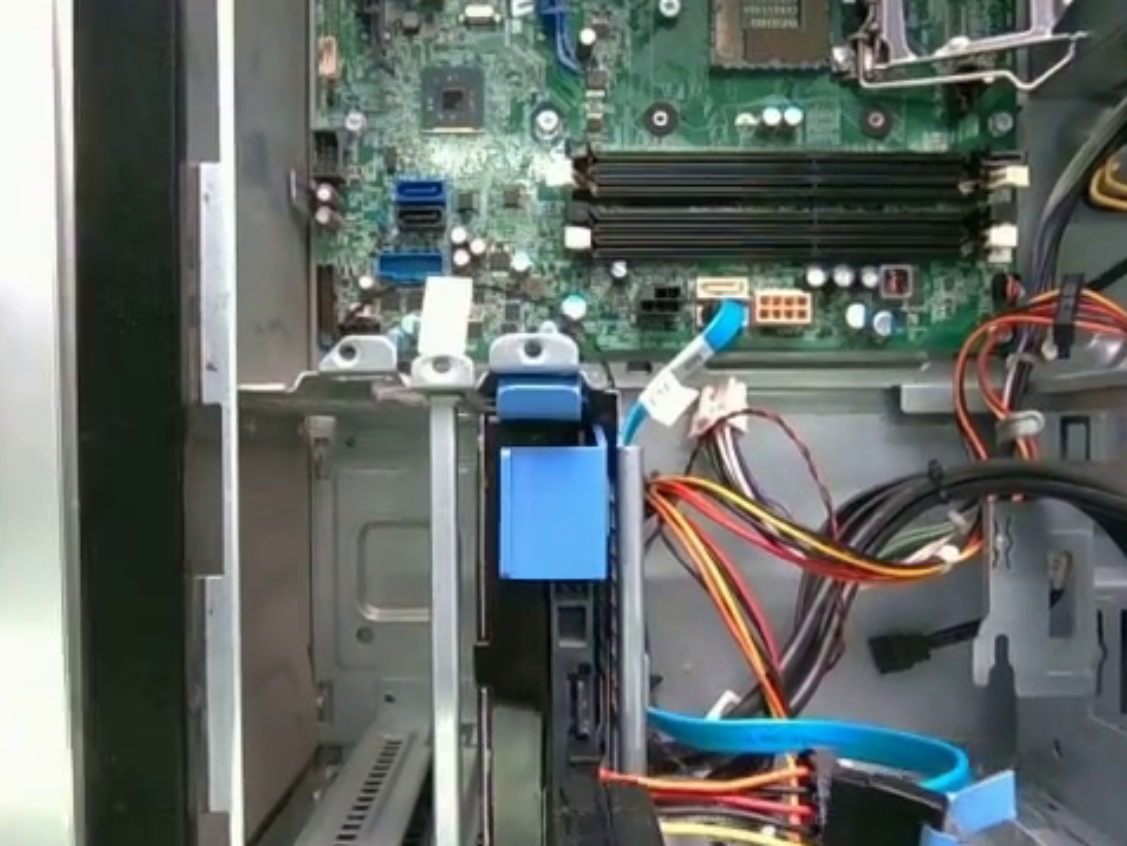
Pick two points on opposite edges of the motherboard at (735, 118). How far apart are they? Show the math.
Actual span ≈ 24.2 cm
Endpoints: (313, 118), (1017, 118)
Span in the image = 1017 - 313 = 704 px
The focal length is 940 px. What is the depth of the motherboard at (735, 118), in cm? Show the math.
Distance = focal length × actual span / span in the image = 940 × 24.2 / 704 = 32.3 cm
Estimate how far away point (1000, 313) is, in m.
0.303
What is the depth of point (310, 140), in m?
0.315
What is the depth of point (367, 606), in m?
0.337
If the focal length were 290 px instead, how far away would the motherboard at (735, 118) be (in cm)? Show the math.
Distance = focal length × actual span / span in the image = 290 × 24.2 / 704 = 10.0 cm
